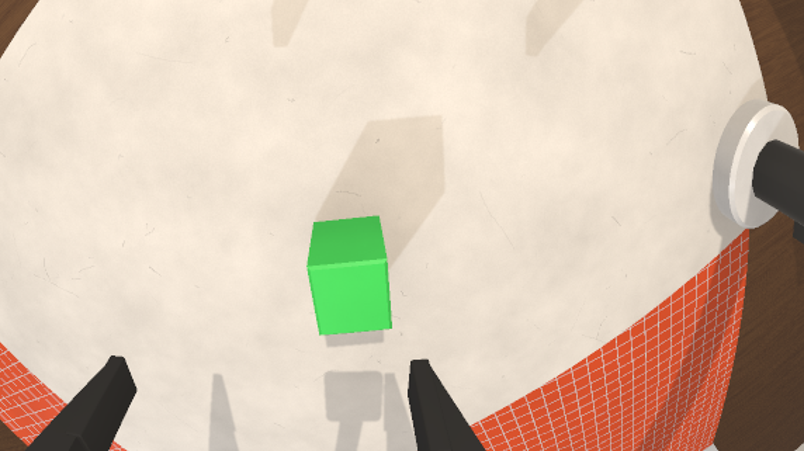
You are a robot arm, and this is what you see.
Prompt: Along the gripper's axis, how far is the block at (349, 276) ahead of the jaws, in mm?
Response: 49 mm

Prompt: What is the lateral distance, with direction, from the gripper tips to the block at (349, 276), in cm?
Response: 3.1 cm right

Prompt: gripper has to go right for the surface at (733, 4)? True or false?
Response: true

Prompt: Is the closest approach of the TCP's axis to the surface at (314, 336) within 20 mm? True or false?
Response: false

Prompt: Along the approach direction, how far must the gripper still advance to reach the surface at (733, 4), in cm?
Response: 9.0 cm

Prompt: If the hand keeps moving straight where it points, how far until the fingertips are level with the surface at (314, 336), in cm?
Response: 9.9 cm

